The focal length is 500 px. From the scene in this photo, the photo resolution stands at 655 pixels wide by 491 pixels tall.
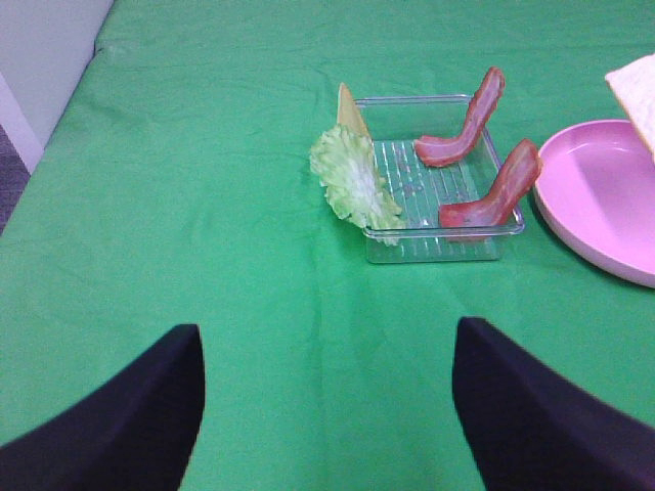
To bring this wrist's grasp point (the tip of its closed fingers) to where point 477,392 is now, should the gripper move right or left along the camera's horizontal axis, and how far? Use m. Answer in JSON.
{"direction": "right", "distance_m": 0.031}

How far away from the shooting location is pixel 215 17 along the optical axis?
761mm

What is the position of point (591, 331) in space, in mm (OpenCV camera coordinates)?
(211, 87, 405)

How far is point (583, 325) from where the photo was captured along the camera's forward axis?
409 millimetres

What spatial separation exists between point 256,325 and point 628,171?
0.409 meters

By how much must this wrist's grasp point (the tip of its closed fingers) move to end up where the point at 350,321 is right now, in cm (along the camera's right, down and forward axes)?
(2.1, 4.9, 29.0)

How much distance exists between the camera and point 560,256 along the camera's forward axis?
0.456m

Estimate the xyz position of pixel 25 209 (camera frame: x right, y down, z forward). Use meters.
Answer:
(-0.292, -0.014, 0.496)

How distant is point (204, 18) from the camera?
2.489 ft

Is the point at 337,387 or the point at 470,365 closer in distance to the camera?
the point at 470,365

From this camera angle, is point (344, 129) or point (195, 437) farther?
point (344, 129)

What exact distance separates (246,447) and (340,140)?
259mm

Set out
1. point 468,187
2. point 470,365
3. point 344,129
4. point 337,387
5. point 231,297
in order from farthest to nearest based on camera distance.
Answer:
point 468,187, point 344,129, point 231,297, point 337,387, point 470,365

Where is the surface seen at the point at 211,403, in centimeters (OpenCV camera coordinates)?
(-8.2, 13.0, 36.5)

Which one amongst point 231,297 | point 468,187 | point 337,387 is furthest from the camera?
point 468,187

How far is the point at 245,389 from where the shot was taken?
372mm

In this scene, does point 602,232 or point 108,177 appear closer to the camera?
point 602,232

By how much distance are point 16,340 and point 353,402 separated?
26.8 cm

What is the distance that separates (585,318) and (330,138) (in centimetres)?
25.9

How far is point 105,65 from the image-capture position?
2.200 feet

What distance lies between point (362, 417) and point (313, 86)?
42.1cm

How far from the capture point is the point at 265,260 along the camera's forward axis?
1.485ft

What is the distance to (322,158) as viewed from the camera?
43.1 centimetres

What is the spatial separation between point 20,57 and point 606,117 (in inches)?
25.55

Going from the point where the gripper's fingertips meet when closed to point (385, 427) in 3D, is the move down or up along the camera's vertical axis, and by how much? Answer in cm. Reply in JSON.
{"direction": "down", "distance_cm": 11.1}

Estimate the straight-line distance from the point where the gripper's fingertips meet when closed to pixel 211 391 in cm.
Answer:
27.9

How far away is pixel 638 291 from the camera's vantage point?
431 millimetres
